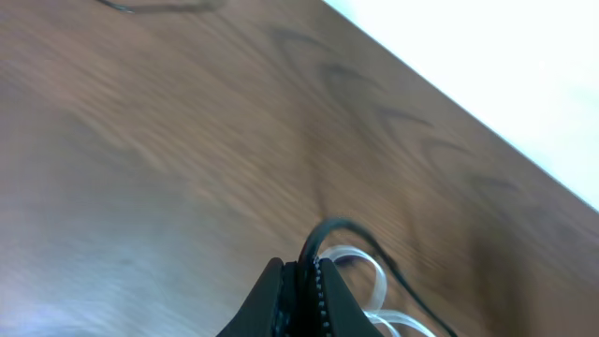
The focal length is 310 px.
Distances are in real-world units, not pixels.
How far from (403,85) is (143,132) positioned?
39.6 cm

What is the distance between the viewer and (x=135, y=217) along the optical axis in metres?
0.358

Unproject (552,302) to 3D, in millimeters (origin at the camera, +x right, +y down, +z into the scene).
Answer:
(435, 232, 521)

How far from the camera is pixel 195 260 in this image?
370mm

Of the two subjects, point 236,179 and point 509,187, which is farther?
point 509,187

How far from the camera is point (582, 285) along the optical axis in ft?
1.796

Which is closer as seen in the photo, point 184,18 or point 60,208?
point 60,208

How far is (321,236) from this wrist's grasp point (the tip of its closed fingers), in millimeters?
327

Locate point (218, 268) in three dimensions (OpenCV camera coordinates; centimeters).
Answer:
(-10.3, 12.3, 37.7)

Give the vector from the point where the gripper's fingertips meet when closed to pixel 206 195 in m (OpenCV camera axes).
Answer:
(-0.120, 0.000, 0.290)

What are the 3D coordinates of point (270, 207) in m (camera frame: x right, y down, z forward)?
(-0.041, 0.051, 0.406)

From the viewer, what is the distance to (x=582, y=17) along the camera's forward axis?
0.327m

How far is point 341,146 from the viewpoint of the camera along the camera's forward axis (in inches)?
17.73

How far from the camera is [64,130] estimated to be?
0.350 m

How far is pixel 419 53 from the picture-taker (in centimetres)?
47.6

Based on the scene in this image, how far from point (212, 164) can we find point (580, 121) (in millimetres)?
524

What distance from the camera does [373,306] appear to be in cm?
42.7

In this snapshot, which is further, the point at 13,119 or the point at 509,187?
the point at 509,187

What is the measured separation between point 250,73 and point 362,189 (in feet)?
0.761

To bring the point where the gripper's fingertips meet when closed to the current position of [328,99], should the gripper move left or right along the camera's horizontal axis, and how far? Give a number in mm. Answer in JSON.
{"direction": "right", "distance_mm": 42}

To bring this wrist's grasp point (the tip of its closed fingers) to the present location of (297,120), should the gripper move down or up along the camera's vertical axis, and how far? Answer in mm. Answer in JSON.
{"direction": "up", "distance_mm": 103}

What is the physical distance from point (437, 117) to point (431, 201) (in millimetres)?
143

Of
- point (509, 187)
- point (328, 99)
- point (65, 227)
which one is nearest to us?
point (65, 227)

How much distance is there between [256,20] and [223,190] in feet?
0.828

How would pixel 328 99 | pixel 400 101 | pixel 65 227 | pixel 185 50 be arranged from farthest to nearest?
pixel 400 101, pixel 328 99, pixel 185 50, pixel 65 227

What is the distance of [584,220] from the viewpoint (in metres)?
0.574

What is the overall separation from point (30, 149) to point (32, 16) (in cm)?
16.2
